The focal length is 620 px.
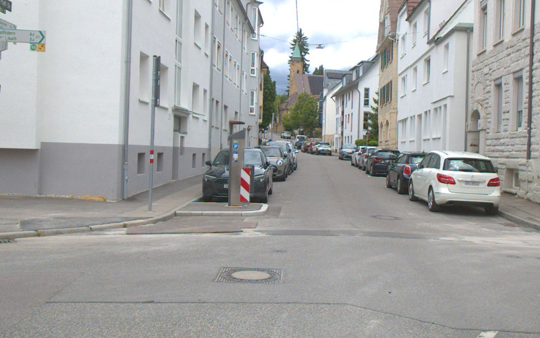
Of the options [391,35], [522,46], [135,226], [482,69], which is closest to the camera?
[135,226]

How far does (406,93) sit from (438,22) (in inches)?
340

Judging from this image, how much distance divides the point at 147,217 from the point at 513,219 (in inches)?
348

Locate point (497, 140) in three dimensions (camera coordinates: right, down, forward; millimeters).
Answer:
(8223, -986, 22143)

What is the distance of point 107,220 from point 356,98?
6758 cm

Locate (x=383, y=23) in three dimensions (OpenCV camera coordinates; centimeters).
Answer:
(1090, -1330, 5928)

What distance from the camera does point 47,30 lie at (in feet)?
51.3

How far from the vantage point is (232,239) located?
10.2 metres

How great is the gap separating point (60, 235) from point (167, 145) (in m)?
10.2

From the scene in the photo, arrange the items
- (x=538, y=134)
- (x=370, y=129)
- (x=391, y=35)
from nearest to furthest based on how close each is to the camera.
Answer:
(x=538, y=134) → (x=391, y=35) → (x=370, y=129)

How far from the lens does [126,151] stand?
627 inches

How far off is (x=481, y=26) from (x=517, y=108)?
549cm

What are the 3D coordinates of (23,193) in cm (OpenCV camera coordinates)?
(-600, 57, 1560)

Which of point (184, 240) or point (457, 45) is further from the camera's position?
point (457, 45)

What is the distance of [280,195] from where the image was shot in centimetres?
1950

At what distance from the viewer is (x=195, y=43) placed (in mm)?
24822

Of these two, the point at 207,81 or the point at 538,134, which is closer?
the point at 538,134

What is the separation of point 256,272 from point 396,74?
45652 millimetres

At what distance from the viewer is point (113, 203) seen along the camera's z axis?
588 inches

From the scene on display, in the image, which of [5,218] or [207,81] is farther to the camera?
[207,81]

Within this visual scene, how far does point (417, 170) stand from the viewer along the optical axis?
732 inches

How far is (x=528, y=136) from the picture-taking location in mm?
18491

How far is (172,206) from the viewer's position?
14.7 metres
